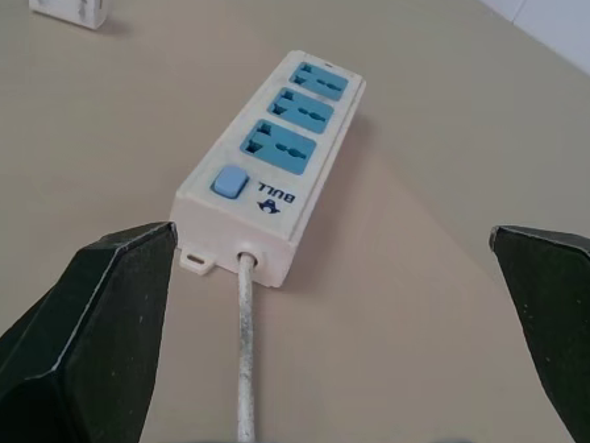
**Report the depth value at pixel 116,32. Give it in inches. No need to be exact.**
15 in

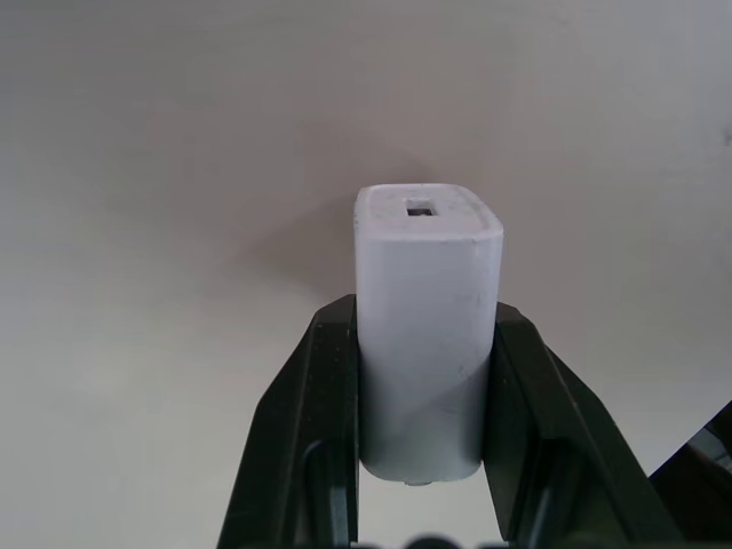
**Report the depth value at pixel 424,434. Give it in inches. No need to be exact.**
3 in

